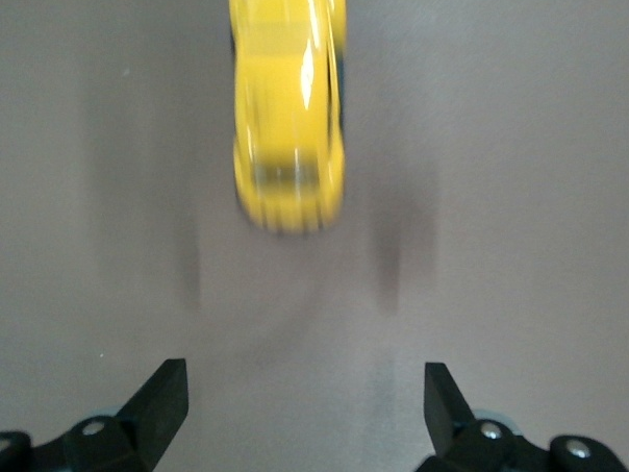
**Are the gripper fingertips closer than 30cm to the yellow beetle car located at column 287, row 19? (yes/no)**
Yes.

